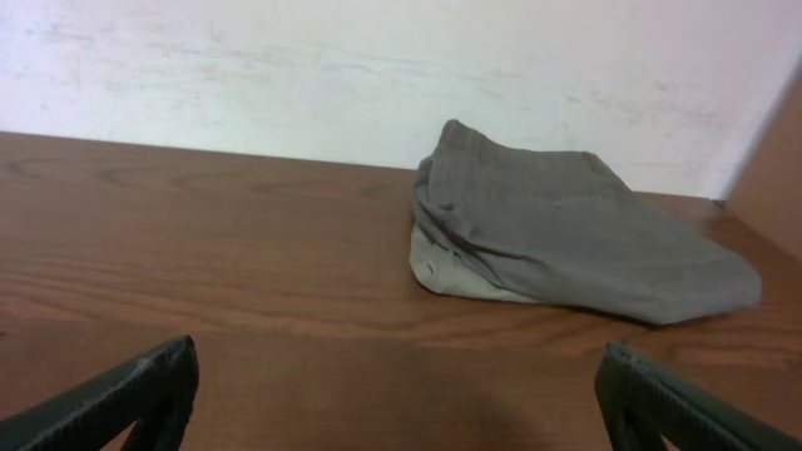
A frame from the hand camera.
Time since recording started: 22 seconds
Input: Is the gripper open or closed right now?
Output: It's open.
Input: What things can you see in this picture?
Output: A folded grey cloth with a pale underside, a brown wooden surface, a white wall, a brown shape at the right edge and two dark gripper fingers.
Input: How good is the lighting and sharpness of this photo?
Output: The photo is somewhat dim and soft, with little fine detail.
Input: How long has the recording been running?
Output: It has been running for 22 seconds.
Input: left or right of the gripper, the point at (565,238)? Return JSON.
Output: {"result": "right"}
